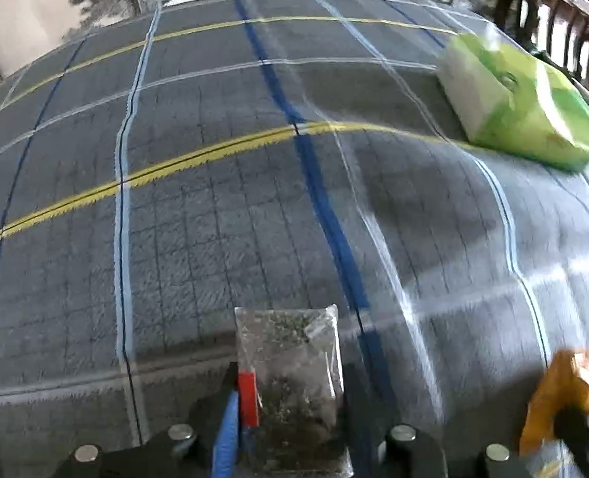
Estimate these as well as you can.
point (279, 444) range from camera (centimetres) ... 8.6
sensor-to-point (220, 37) distance (centimetres) ... 26.1
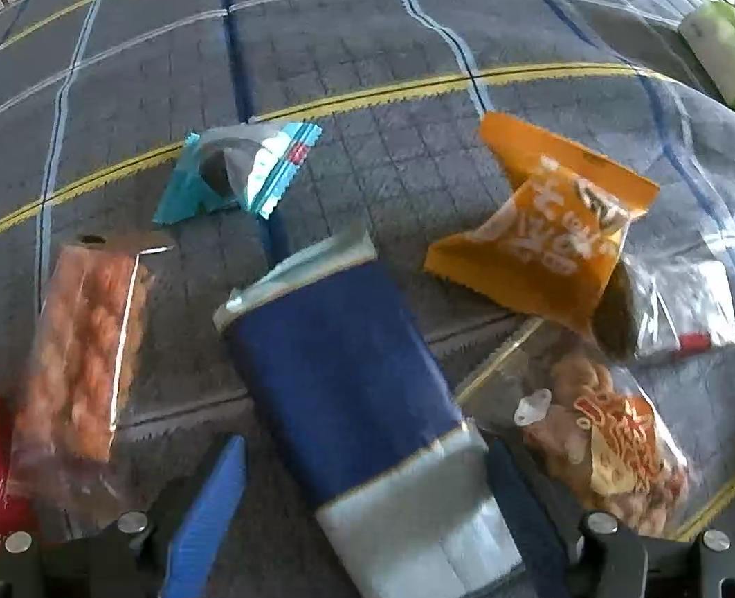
point (98, 104) range from camera (centimetres) ... 17.4
sensor-to-point (147, 554) distance (centimetres) ... 6.0
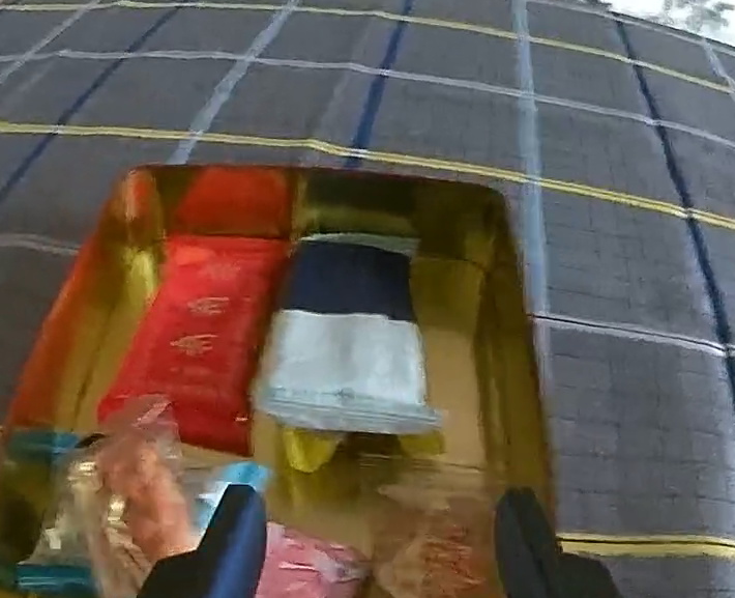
point (385, 357) range from camera (centimetres) ... 21.9
sensor-to-point (171, 315) distance (centimetres) ... 25.9
